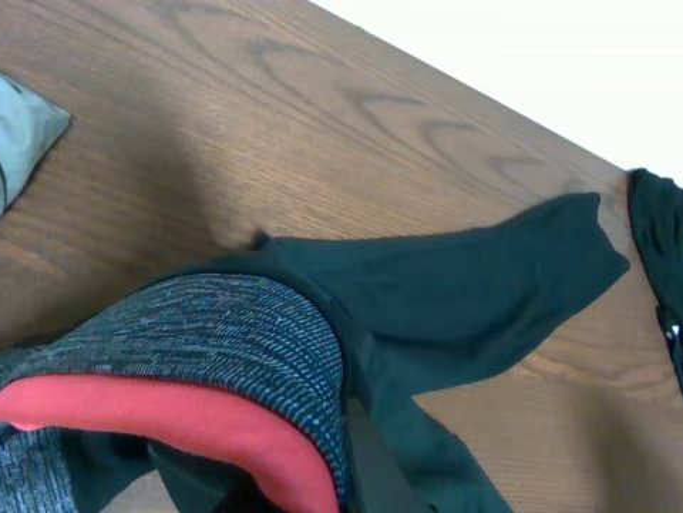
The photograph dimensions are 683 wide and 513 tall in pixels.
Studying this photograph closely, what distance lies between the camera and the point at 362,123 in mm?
472

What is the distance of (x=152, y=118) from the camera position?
1.169ft

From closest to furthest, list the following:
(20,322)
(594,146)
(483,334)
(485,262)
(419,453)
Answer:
(20,322), (419,453), (483,334), (485,262), (594,146)

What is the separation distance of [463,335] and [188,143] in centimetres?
30.5

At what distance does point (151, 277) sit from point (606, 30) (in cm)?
53.0

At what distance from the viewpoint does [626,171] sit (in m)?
0.737

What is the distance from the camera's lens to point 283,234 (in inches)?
15.18

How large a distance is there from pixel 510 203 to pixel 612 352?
0.732ft

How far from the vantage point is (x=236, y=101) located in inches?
15.81

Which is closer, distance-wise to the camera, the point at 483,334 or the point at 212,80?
the point at 212,80

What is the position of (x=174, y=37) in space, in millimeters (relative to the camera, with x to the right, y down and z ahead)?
(-144, -187, 389)

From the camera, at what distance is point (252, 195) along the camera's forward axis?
15.03 inches

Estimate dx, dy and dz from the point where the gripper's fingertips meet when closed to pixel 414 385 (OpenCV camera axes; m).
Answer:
(0.068, 0.078, 0.311)

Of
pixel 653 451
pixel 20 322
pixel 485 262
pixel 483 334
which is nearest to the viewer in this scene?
pixel 20 322

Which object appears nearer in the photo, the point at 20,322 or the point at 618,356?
the point at 20,322

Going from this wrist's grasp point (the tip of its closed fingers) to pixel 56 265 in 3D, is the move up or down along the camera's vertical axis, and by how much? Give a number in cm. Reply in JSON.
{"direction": "up", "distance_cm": 2.8}

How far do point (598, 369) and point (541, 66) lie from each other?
1.194 ft

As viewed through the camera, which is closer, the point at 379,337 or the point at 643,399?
the point at 379,337

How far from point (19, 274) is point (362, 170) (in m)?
0.297

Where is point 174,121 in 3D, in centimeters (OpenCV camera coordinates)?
(-13.5, -10.8, 36.5)

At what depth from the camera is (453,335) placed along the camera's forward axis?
0.445 m

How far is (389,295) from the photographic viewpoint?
1.386ft

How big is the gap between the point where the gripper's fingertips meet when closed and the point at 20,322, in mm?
260

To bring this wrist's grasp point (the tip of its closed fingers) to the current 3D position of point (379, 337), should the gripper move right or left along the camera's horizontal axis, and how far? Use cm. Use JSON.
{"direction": "right", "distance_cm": 3.7}

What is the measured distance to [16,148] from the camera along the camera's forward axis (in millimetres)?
268

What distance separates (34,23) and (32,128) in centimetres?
11.7

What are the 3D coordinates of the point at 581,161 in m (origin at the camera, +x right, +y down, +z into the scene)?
(0.343, -0.136, 0.675)
